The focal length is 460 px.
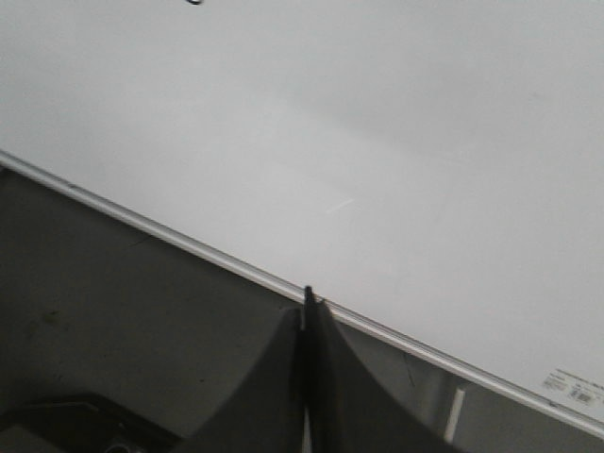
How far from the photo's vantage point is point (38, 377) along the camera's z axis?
3.478ft

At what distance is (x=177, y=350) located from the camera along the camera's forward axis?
3.613 ft

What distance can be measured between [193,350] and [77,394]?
0.866 ft

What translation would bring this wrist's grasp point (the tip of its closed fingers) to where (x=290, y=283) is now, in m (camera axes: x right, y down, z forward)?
(-0.012, 0.036, 0.345)

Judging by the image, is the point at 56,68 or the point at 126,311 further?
the point at 126,311

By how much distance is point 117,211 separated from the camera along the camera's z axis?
48.6 centimetres

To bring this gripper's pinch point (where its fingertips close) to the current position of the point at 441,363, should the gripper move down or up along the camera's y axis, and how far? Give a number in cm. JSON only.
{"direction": "down", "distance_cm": 10.5}

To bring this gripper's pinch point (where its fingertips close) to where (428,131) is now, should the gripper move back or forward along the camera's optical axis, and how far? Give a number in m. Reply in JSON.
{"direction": "forward", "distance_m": 0.227}

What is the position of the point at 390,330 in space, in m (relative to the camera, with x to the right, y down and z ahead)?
(0.087, 0.109, 0.443)

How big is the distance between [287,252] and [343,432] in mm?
379

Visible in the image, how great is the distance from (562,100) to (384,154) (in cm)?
12.2

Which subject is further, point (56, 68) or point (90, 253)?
point (90, 253)

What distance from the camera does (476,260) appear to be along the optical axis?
381mm

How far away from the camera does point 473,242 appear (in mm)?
374

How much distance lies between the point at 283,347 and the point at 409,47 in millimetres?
281

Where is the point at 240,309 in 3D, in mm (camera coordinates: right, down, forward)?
(-146, 230, 1148)

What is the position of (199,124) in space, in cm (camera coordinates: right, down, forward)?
(-8.7, -8.0, 40.9)

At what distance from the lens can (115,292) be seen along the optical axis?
1.153 meters

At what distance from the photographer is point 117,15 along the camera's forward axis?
15.17 inches

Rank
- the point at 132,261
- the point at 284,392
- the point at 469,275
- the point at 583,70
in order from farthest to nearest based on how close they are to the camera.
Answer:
the point at 132,261, the point at 469,275, the point at 583,70, the point at 284,392

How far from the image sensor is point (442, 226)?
0.377 m

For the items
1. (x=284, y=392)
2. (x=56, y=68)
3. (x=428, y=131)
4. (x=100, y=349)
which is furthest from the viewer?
(x=100, y=349)

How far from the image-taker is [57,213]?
1225 millimetres

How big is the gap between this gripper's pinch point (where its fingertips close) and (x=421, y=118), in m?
0.261

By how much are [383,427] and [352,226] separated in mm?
342

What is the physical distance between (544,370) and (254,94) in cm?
34.3

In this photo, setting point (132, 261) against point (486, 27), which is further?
point (132, 261)
